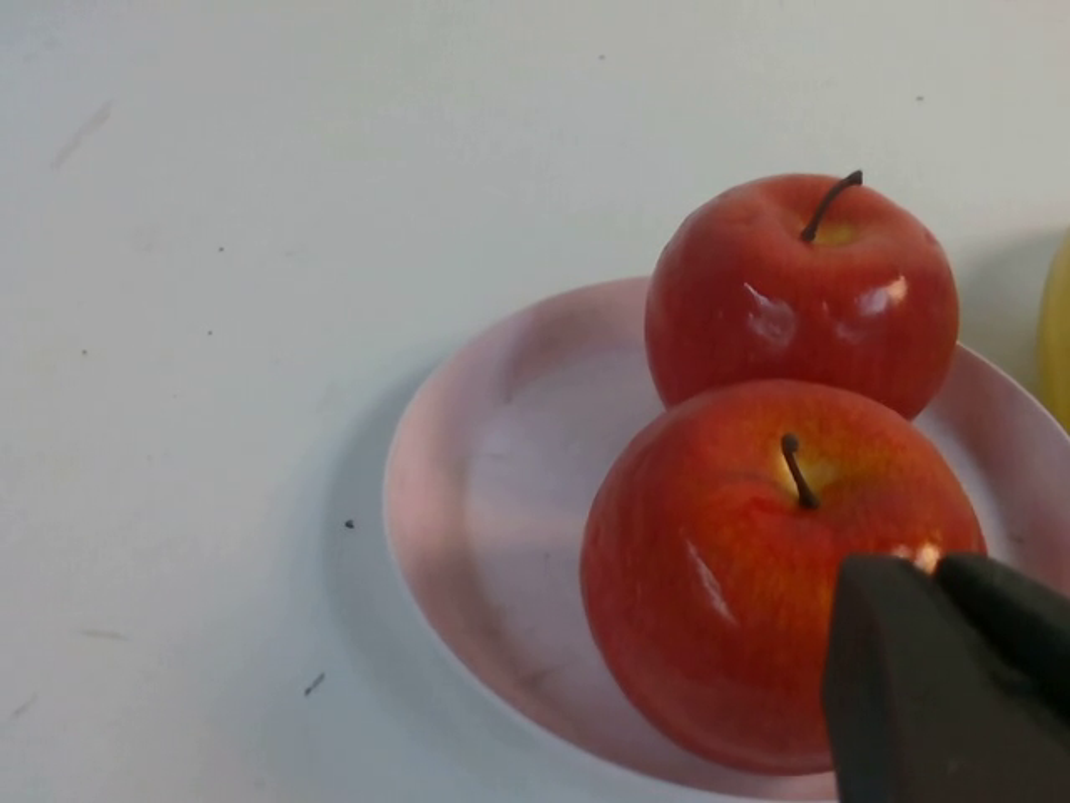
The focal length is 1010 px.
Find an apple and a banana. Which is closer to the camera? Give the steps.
Apple: pixel (726, 517), depth ~ 18.0 cm
Banana: pixel (1054, 327), depth ~ 31.2 cm
Compare the depths: 18.0 < 31.2
Closer: apple
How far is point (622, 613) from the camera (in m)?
0.189
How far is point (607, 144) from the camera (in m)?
0.438
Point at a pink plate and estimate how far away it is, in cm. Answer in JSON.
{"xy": [510, 435], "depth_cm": 30.2}
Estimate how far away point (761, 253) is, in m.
0.244
